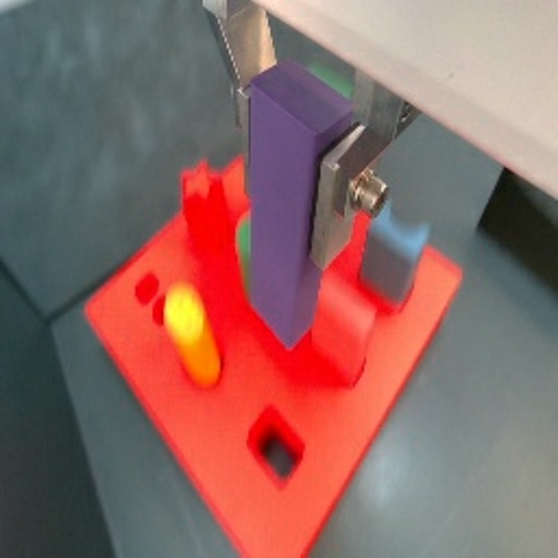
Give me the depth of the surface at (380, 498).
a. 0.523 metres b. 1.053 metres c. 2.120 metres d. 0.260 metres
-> d.
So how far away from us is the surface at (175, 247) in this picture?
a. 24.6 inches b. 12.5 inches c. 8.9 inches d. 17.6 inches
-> b.
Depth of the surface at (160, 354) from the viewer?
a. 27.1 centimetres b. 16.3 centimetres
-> a.
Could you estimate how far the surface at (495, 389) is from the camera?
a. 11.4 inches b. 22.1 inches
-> a.
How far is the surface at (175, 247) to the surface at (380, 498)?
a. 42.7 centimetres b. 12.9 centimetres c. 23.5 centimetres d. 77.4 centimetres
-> c.
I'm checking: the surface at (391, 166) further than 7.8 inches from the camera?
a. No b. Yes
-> b.
